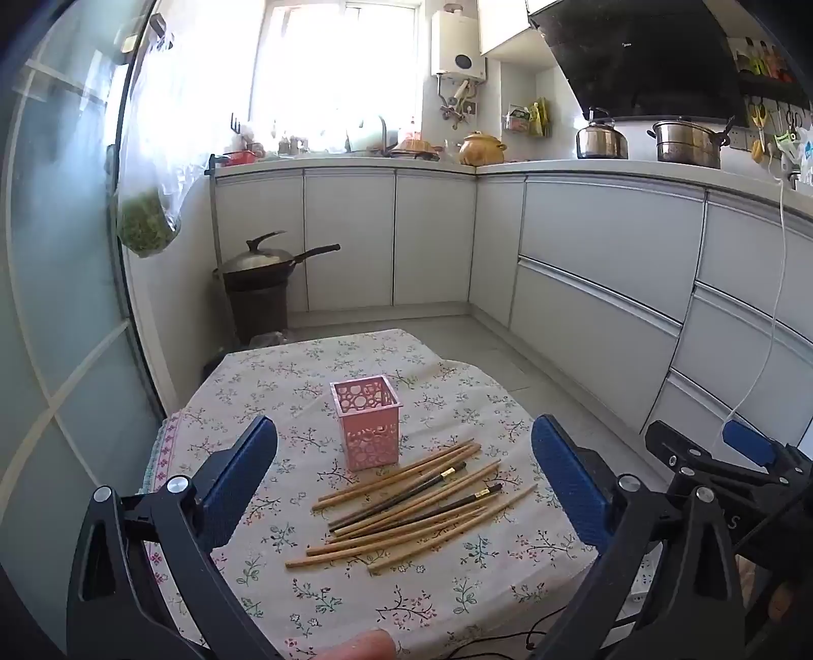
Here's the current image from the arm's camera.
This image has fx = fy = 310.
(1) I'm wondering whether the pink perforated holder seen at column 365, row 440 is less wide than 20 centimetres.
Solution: Yes.
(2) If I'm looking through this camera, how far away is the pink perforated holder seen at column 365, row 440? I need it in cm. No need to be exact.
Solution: Looks like 37 centimetres.
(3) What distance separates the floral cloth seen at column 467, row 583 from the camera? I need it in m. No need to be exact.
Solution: Somewhere near 0.24 metres.
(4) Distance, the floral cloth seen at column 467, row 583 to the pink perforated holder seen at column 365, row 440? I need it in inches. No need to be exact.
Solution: Looks like 8 inches.
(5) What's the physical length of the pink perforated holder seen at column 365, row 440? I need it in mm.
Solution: around 120 millimetres
